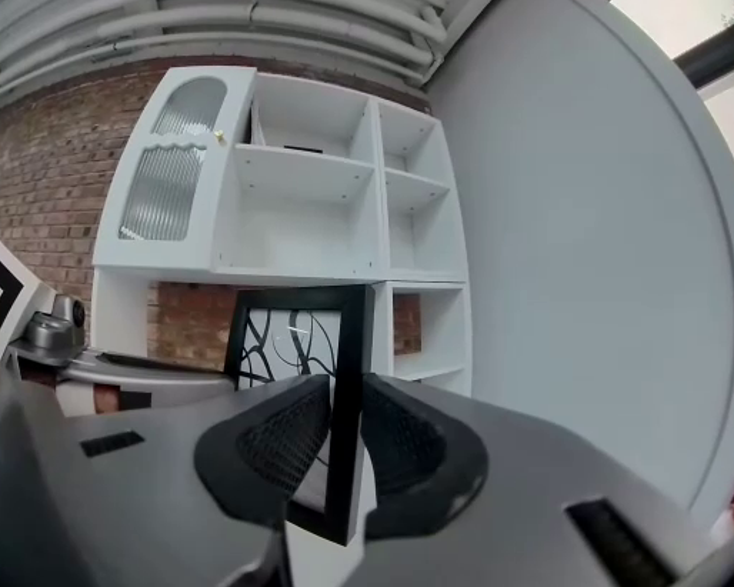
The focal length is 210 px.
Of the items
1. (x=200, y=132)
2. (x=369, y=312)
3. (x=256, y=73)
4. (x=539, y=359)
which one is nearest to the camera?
(x=369, y=312)

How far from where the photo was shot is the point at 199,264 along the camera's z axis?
357 mm

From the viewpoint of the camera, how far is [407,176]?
0.599m

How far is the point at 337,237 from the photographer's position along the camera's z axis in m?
0.745

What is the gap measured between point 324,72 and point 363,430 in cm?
156.4

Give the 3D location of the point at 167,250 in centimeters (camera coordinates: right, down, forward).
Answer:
(-40.4, -7.7, 33.0)

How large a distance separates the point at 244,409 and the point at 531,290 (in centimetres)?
98.1

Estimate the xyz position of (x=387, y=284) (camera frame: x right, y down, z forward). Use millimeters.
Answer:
(52, -21, 543)

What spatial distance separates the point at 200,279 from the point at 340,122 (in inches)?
29.35

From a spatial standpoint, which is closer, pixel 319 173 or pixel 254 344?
pixel 254 344

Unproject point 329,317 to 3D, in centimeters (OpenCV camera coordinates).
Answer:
(-2.3, 1.5, 12.9)

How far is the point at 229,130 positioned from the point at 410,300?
819 mm

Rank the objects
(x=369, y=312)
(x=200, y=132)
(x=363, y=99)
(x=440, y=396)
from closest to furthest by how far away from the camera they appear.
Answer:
(x=440, y=396) → (x=369, y=312) → (x=200, y=132) → (x=363, y=99)

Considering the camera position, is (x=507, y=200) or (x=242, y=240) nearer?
(x=242, y=240)

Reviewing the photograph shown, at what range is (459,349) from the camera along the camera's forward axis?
663mm

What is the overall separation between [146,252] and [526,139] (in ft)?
4.348

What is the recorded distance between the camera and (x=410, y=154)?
2.819ft

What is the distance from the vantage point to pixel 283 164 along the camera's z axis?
0.501 metres

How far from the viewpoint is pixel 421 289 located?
0.613m

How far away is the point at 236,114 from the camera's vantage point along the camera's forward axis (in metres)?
0.384

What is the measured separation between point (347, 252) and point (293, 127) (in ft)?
1.816

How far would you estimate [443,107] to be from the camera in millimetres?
1059

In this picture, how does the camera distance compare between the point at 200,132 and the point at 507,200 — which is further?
the point at 507,200
